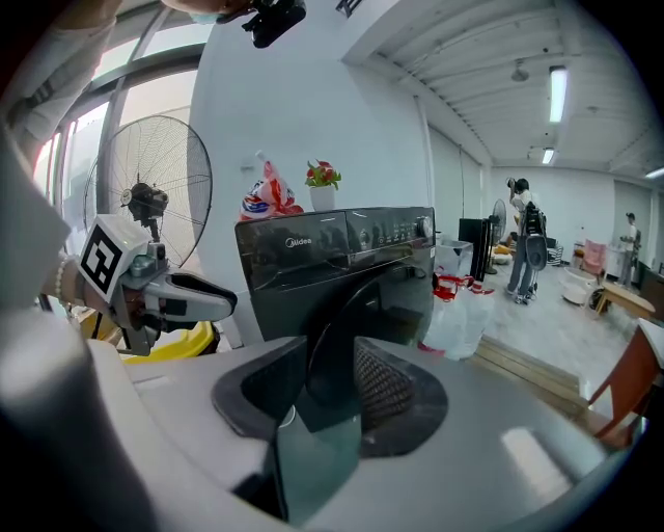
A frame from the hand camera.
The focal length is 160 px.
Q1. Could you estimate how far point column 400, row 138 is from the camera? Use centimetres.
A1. About 126.5 cm

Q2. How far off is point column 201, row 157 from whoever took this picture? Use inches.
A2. About 18.2 in

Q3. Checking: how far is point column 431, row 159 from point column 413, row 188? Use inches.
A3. About 22.9 in

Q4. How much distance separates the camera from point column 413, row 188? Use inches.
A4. About 57.3 in

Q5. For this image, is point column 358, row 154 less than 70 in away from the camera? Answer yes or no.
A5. Yes

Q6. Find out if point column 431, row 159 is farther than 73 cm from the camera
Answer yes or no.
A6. Yes

